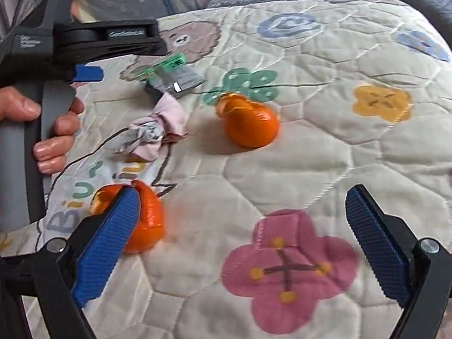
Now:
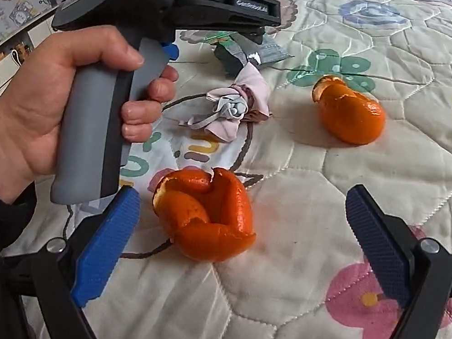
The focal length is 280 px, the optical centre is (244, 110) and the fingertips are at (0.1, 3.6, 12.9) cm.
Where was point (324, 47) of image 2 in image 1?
[237, 66]
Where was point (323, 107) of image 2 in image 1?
[226, 121]
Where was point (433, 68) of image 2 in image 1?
[337, 66]
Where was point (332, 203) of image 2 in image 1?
[227, 198]
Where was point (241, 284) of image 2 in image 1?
[158, 268]
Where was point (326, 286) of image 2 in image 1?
[221, 264]
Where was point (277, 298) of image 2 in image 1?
[184, 276]
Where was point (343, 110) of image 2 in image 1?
[236, 120]
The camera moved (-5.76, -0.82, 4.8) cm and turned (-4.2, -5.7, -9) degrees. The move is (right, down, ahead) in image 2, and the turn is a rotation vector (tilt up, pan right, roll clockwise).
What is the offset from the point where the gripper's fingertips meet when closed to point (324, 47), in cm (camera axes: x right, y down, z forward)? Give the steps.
Match in image 1: (237, 66)
Lens distortion: too large to triangulate
Depth: about 33.2 cm
Right of the camera: about 10.0 cm
Down from the camera: about -7.9 cm
From the fingertips = (right, down, depth) - fingertips = (10.0, -7.9, 33.2) - (0.1, 3.6, 12.9) = (9.9, -11.5, 20.3) cm
Between the fingers? no
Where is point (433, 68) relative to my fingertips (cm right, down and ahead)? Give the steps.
Match in image 1: (337, 66)
Lens distortion: too large to triangulate
Depth: about 25.7 cm
Right of the camera: about 21.1 cm
Down from the camera: about -4.7 cm
From the fingertips = (right, down, depth) - fingertips = (21.1, -4.7, 25.7) - (0.1, 3.6, 12.9) = (21.0, -8.3, 12.8) cm
Between the fingers? no
